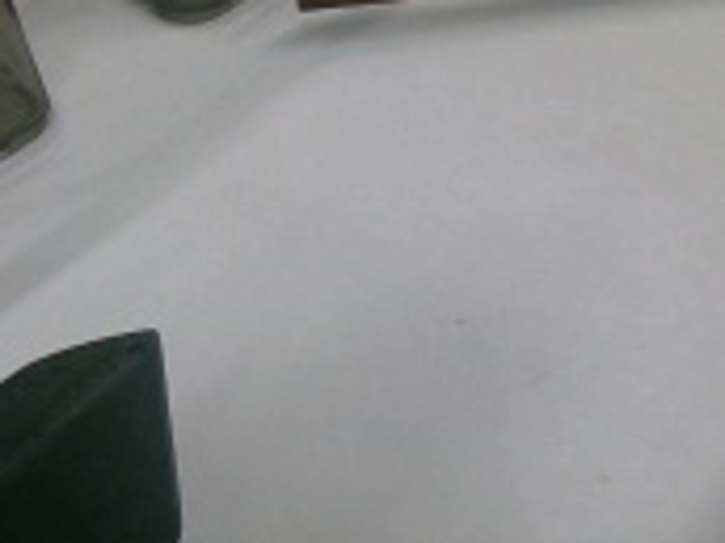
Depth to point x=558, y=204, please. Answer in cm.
18.6

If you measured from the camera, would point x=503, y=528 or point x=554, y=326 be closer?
point x=503, y=528

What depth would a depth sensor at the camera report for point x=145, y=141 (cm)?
20.1

